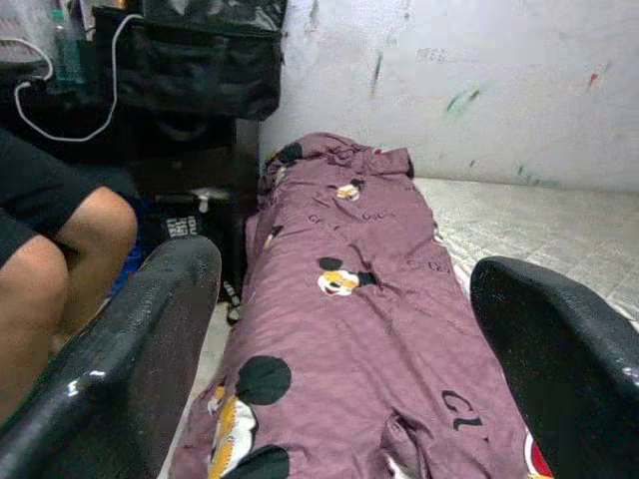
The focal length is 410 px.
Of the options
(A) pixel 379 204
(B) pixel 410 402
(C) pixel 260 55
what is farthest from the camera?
(A) pixel 379 204

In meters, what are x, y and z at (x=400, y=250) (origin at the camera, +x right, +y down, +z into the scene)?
(0.175, 0.030, 0.917)

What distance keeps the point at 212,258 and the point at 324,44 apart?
4.550 feet

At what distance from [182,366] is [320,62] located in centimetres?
141.2

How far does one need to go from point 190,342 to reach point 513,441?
0.55 metres

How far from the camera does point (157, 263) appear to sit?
81 mm

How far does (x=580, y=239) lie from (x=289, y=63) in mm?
1045

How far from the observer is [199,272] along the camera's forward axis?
84 mm

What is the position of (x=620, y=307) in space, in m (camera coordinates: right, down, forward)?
(0.610, 0.145, 0.828)

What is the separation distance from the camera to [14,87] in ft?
3.25

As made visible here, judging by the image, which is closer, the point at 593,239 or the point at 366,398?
the point at 366,398

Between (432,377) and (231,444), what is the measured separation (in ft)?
0.96

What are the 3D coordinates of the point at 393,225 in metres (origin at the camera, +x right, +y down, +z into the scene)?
(0.179, -0.032, 1.033)

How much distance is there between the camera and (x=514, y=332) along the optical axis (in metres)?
0.08

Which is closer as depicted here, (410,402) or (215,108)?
(410,402)

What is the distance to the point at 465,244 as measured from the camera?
1036 mm

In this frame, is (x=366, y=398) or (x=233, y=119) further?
(x=233, y=119)

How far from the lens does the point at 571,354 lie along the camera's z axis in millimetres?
66

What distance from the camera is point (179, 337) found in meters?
0.07

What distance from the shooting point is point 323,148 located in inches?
54.53

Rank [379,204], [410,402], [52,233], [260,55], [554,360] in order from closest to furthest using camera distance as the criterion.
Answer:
[554,360], [410,402], [52,233], [260,55], [379,204]

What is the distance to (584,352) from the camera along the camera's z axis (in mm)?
63

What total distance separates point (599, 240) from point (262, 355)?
100.9 cm
